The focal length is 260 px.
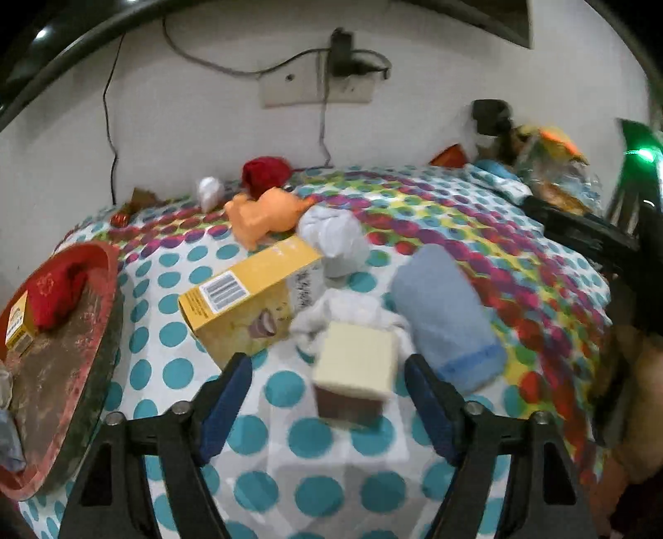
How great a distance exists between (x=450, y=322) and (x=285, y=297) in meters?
0.097

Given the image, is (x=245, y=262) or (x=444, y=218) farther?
(x=444, y=218)

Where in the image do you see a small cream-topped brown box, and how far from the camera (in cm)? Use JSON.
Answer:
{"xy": [352, 373], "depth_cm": 8.7}

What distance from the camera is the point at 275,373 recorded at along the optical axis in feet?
0.498

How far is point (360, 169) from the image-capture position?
1.283ft

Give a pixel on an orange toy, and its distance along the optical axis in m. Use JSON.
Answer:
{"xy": [265, 214], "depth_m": 0.221}

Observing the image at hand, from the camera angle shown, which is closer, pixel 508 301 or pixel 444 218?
pixel 508 301

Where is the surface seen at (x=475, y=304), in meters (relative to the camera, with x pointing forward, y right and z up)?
(0.140, 0.092, -0.011)

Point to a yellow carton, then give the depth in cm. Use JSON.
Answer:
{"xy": [249, 301], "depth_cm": 13.1}

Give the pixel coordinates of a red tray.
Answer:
(62,340)

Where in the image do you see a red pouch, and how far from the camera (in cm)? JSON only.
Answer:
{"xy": [265, 172], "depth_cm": 29.1}

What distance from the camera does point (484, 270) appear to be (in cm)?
21.7

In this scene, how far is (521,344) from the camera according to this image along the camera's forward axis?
0.156m

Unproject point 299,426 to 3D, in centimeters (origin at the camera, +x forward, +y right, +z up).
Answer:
(12.8, -1.6, -7.8)

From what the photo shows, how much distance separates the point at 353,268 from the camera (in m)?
0.194

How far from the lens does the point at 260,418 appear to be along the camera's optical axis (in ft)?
0.428

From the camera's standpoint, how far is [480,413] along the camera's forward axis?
0.065m

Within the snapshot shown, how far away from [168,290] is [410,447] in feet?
0.745

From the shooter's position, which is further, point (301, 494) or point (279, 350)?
point (279, 350)

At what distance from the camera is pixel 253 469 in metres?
0.109

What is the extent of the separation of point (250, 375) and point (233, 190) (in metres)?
0.319

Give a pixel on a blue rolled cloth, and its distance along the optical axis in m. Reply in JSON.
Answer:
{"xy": [446, 315], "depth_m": 0.137}

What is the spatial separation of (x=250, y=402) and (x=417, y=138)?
0.470 m
